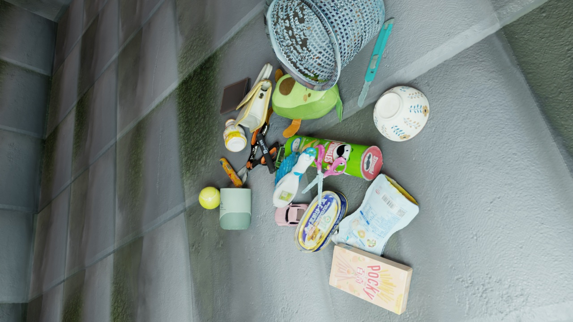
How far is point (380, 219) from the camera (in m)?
0.798
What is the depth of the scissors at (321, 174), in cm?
86.6
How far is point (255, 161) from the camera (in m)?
1.121
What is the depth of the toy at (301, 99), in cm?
100.3
